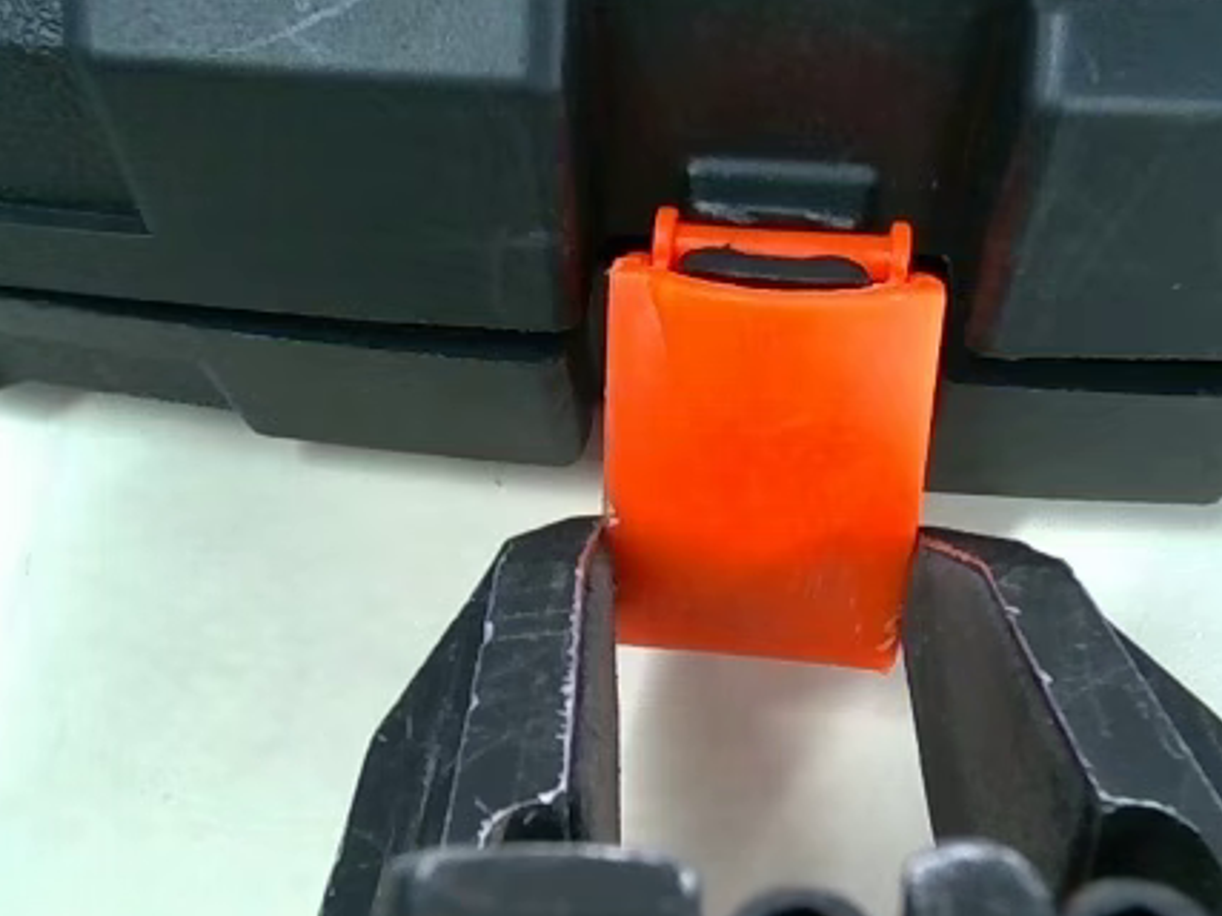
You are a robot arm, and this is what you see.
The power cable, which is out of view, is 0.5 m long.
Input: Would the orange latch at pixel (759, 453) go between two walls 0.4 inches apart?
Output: No.
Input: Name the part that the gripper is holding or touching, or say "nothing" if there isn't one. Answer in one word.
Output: Latch
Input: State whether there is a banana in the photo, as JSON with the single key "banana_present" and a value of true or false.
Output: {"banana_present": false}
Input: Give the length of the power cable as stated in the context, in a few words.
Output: 0.5 m
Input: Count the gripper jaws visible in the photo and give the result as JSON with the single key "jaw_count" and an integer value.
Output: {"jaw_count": 2}
